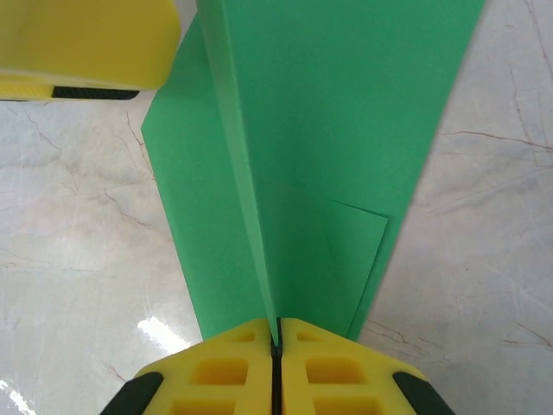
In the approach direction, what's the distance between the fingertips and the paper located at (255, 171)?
1.4 inches
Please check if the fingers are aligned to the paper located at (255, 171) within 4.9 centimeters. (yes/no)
Yes
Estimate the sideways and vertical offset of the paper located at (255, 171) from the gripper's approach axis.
Left 0.3 inches and up 1.4 inches
